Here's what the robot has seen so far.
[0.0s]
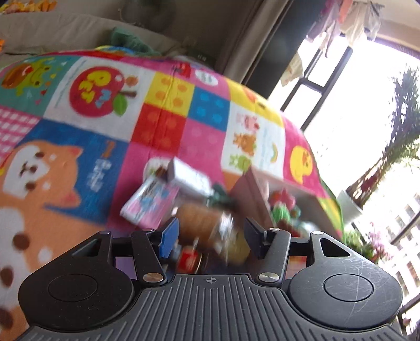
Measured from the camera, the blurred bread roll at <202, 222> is 0.222 metres away.
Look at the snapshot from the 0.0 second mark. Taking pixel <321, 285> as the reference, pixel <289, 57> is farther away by 0.878 metres.
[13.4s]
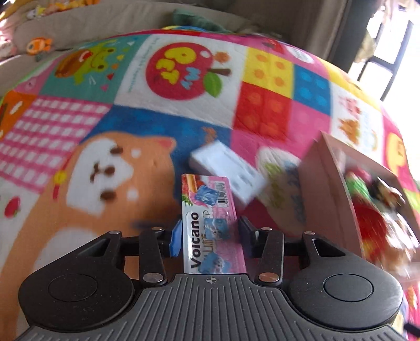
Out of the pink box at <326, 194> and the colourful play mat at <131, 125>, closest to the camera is the pink box.
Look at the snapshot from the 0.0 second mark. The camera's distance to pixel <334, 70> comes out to 2.123 metres.
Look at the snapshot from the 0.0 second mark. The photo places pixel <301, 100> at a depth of 2.794 metres.
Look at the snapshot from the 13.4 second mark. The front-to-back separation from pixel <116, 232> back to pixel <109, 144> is 0.129 metres.
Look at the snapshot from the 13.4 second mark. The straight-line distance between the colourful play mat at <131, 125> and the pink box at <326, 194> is 0.258 metres.
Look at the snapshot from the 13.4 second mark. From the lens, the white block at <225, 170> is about 0.205 metres away.
